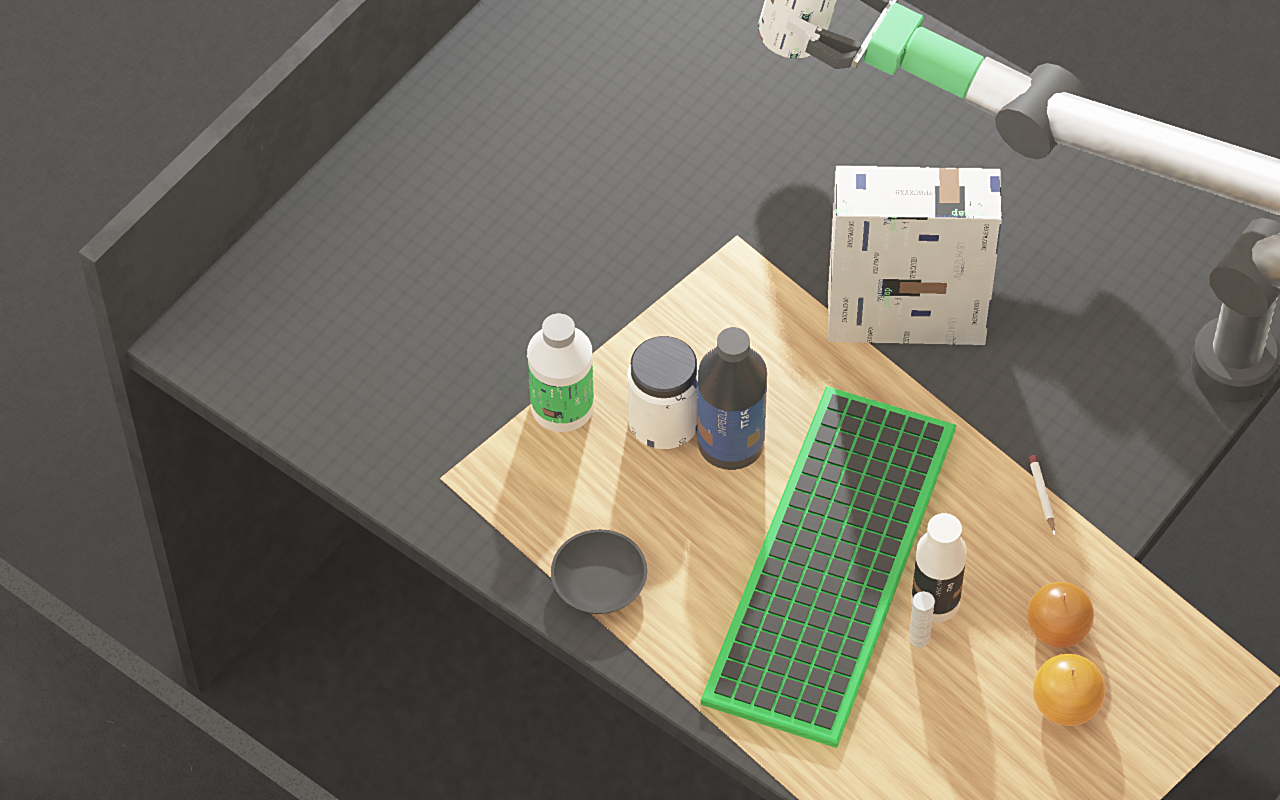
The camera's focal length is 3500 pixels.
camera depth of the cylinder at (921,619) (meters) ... 3.14
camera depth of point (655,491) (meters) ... 3.28
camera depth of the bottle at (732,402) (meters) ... 3.19
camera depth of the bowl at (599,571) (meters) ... 3.23
